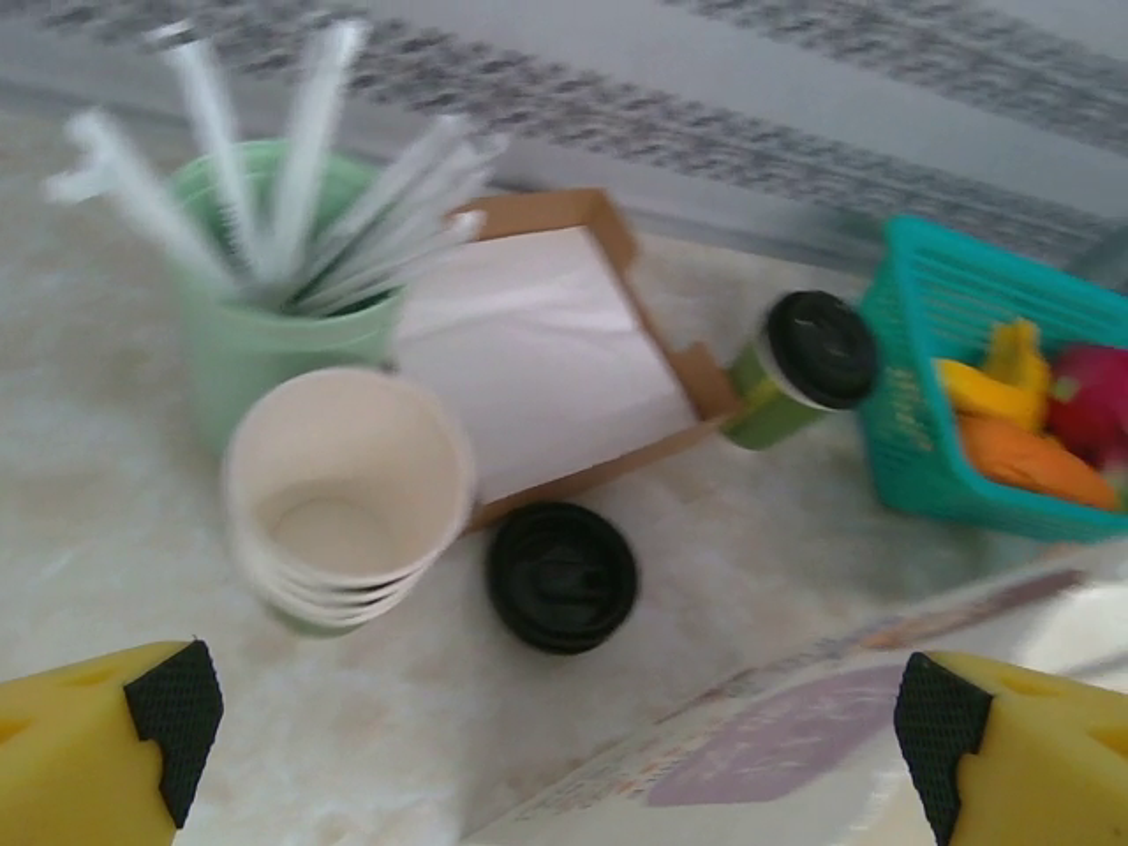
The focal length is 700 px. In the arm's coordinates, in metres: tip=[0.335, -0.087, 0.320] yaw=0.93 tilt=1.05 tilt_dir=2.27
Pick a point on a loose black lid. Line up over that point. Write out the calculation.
Loose black lid: pixel (561, 577)
Where the gripper would land: (323, 801)
Offset right in the image ≈ 0.115 m
Offset up in the image ≈ 0.122 m
Image right, in the arm's axes = (cos(yaw), sin(yaw)) = (cos(0.93), sin(0.93)) = (0.598, 0.802)
Image up, in the arm's axes = (-sin(yaw), cos(yaw)) = (-0.802, 0.598)
Move = offset right × image right + offset up × image up = 0.115 × (0.598, 0.802) + 0.122 × (-0.802, 0.598) = (-0.029, 0.165) m
Target = tip + move = (0.335, -0.087) + (-0.029, 0.165) = (0.306, 0.078) m
Distance to move = √((-0.029)² + 0.165²) = 0.168 m
Lined up already (within 0.02 m)? 0.168 ≥ 0.02, so no
